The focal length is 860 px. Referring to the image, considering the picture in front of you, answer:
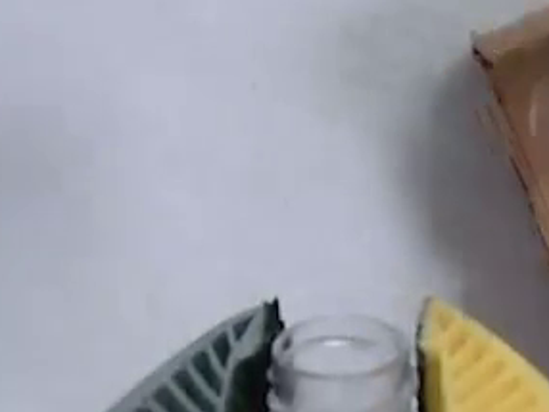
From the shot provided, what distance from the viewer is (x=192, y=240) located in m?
0.267

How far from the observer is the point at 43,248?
0.907ft

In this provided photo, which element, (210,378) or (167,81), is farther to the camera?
(167,81)

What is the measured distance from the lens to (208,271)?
0.268 m

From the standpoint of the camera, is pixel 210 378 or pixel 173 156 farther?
pixel 173 156

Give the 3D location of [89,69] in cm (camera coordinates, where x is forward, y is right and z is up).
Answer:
(26.0, -5.3, 4.0)

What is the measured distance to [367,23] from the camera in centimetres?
23.8

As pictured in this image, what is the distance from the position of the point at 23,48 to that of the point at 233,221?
7.8 centimetres

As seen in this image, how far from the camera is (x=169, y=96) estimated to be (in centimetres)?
25.7

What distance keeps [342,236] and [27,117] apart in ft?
0.328

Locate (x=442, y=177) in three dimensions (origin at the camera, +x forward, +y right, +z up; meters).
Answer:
(0.243, 0.048, 0.008)

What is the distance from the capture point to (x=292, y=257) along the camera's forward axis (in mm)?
261

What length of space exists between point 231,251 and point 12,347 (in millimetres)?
77

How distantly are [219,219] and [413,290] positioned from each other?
62mm

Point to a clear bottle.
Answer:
[338, 399]

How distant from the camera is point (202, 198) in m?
0.264

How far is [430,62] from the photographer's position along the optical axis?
236 mm

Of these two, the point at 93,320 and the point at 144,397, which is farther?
the point at 93,320
